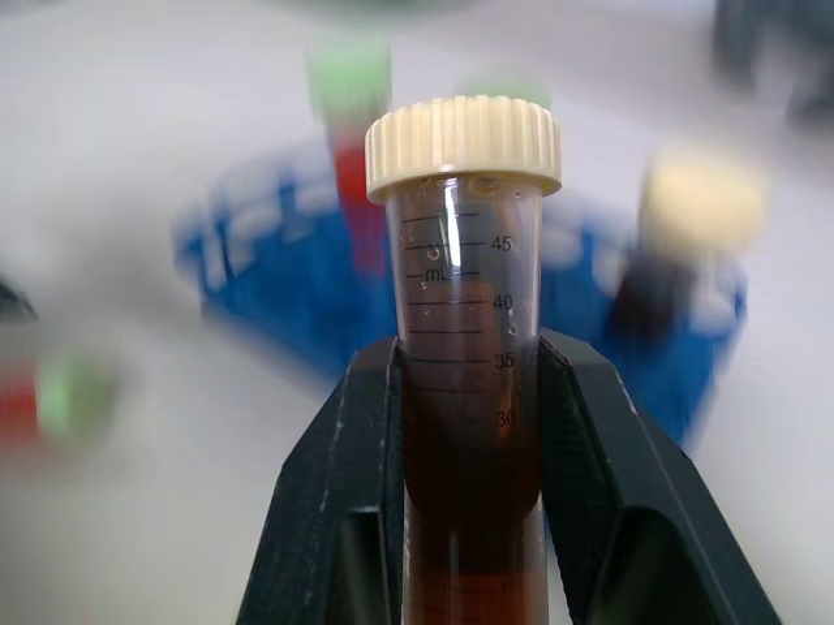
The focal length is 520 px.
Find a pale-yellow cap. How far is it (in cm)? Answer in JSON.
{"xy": [464, 133], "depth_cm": 7.6}
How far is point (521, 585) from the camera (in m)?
0.084
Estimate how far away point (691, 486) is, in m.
0.060
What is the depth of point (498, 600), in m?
0.082
